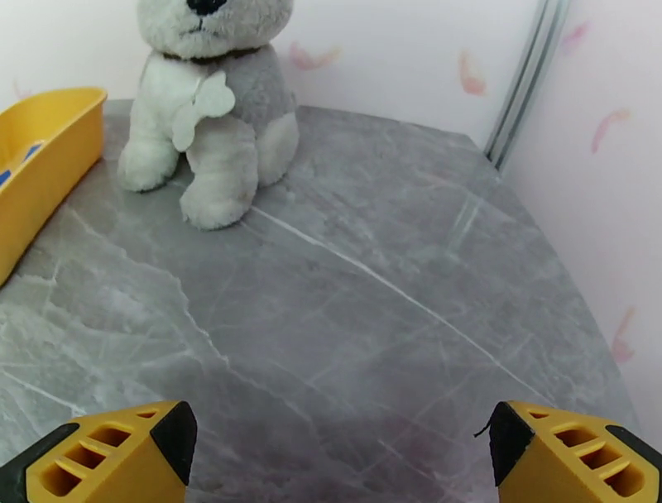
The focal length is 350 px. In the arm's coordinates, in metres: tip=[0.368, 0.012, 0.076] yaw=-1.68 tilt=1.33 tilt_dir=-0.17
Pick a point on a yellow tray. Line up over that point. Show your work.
Yellow tray: at (58, 131)
Going straight down, the gripper lands at: (312, 473)
Offset right in the image ≈ -0.215 m
Offset up in the image ≈ 0.159 m
Image right, in the arm's axes = (cos(yaw), sin(yaw)) = (cos(-1.68), sin(-1.68)) = (-0.109, -0.994)
Image up, in the arm's axes = (-sin(yaw), cos(yaw)) = (0.994, -0.109)
Move = offset right * image right + offset up * image up = -0.215 * (-0.109, -0.994) + 0.159 * (0.994, -0.109) = (0.181, 0.196) m
Target = tip + move = (0.368, 0.012) + (0.181, 0.196) = (0.549, 0.208) m
Distance to move = sqrt(0.181^2 + 0.196^2) = 0.267 m
Lined up before the move (within 0.02 m)? 0.267 >= 0.02, so no
